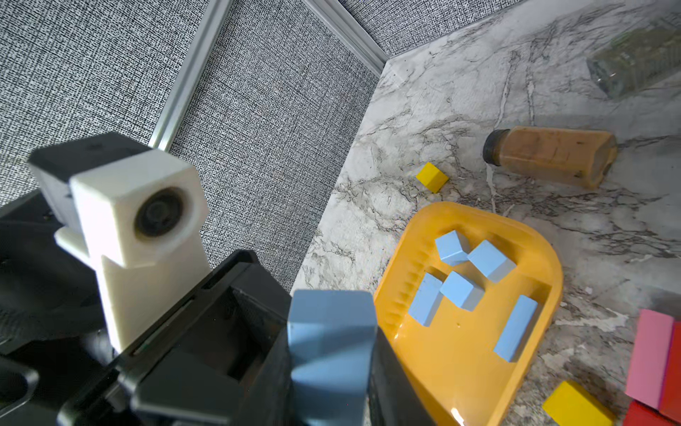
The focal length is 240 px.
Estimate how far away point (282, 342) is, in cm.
8.5
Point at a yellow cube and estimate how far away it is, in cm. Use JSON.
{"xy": [429, 176], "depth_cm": 38.6}
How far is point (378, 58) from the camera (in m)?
0.70
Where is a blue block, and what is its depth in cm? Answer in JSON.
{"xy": [514, 332], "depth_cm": 24.1}
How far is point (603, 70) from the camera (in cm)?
24.3
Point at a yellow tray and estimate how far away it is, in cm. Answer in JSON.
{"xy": [466, 383], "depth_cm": 26.9}
